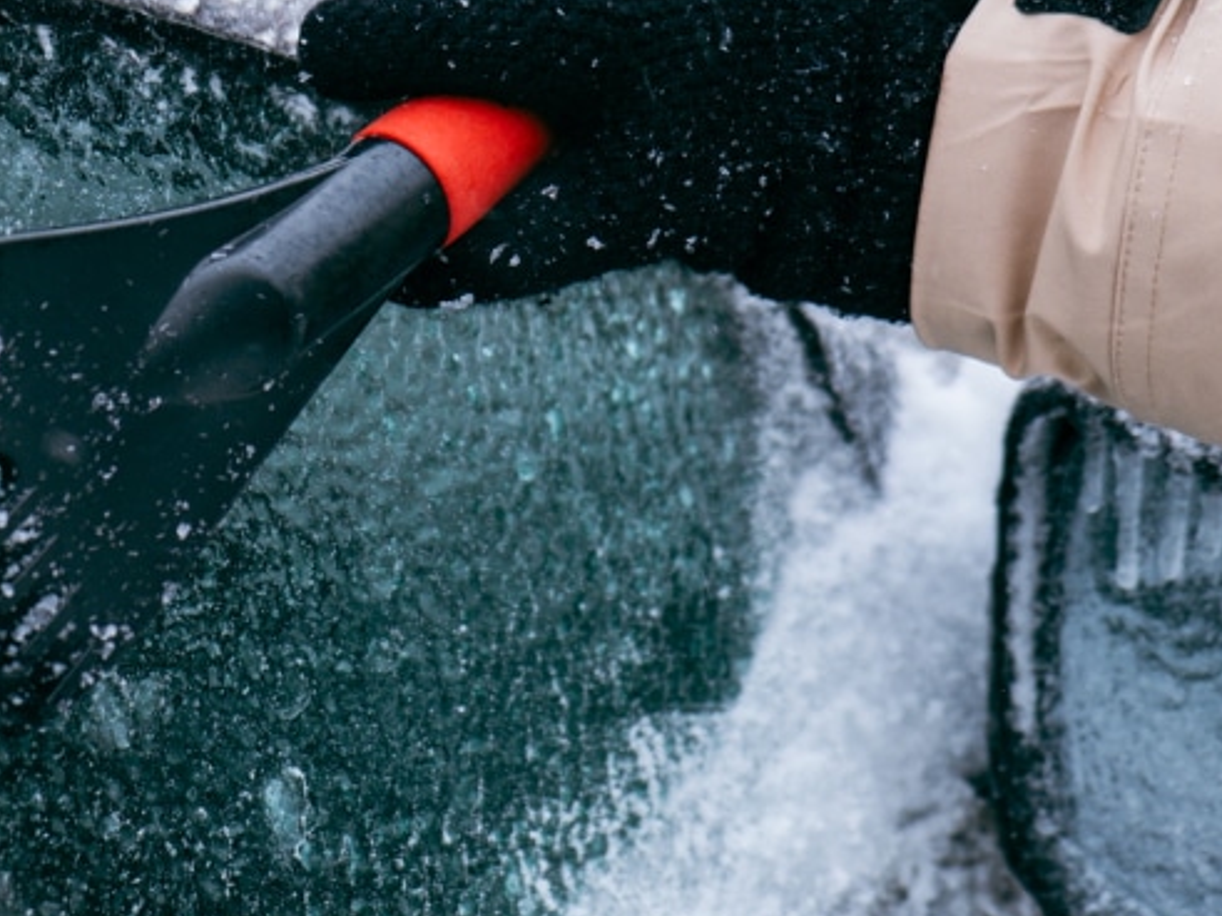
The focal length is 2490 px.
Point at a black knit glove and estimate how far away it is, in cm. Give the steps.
Pixel: (678, 58)
Endpoints: (302, 26), (934, 88)
Apparent size = √((934 − 302)² + (88 − 26)²) = 635 px
Actual size ≈ 18.8 cm
Depth = focal length × actual size / apparent size = 2490 × 18.8 / 635 = 73.7 cm
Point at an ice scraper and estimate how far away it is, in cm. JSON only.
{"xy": [272, 287], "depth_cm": 54.5}
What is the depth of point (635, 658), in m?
0.781
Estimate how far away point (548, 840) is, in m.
0.742
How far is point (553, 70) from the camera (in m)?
0.688
